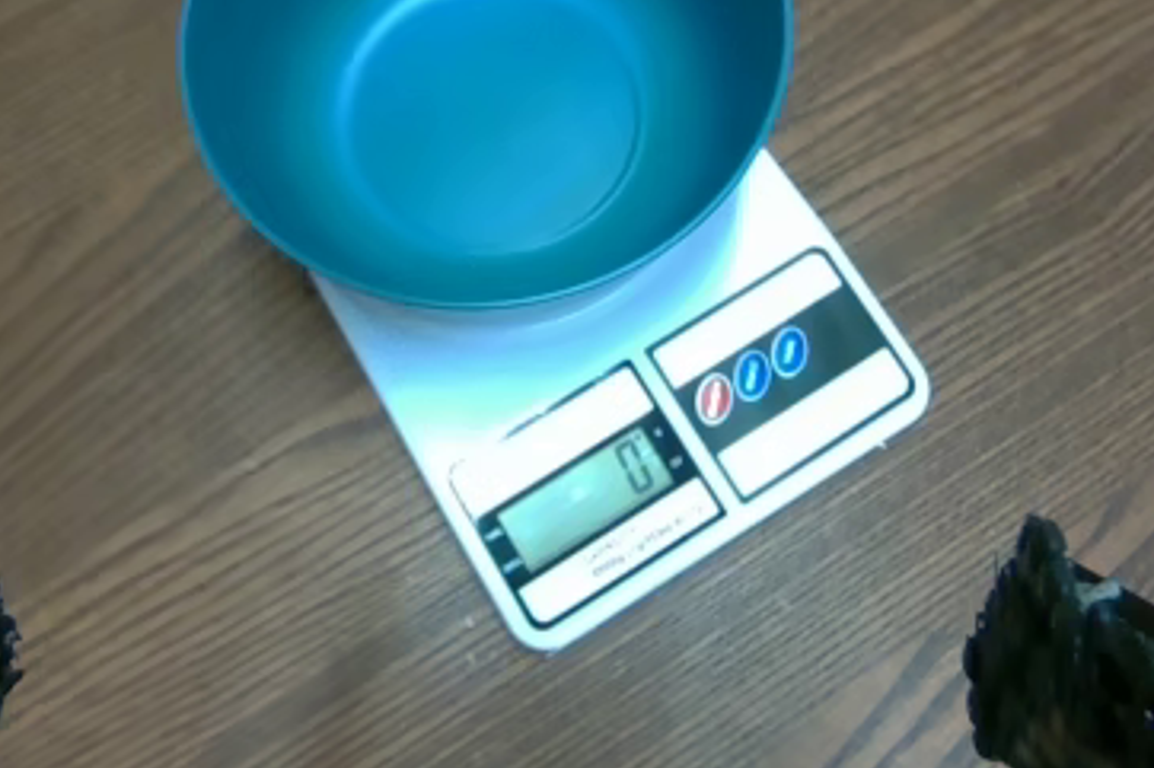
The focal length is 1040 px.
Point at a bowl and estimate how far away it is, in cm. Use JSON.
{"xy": [492, 43], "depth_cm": 35.0}
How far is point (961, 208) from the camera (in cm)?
36.0
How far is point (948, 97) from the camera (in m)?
0.376
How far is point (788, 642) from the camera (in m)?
0.314
